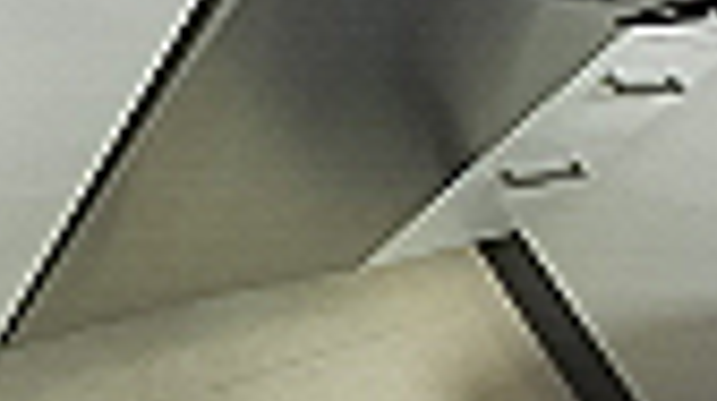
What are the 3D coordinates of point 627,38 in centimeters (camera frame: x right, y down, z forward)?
(35.5, -21.5, 102.7)

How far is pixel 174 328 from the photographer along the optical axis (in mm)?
1173

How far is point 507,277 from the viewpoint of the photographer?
1.69 metres

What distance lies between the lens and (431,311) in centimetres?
154.9

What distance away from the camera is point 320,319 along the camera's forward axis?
1362 millimetres

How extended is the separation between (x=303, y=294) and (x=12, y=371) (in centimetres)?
51.3

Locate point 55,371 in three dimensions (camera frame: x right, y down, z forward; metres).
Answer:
(-0.403, 0.227, 1.029)

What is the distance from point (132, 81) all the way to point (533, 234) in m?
1.17

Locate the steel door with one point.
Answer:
(345, 106)

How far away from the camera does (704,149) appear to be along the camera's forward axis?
4.566 ft

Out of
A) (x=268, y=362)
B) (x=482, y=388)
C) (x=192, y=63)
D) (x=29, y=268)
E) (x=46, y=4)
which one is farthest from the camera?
(x=482, y=388)

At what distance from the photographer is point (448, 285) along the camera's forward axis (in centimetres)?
163.3

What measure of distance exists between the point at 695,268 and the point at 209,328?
87.2cm

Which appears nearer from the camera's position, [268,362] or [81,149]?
[81,149]

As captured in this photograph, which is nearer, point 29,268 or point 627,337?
point 29,268

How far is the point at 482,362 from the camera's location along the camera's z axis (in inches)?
60.75

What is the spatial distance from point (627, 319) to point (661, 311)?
0.07 meters

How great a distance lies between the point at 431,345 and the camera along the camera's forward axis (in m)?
1.49
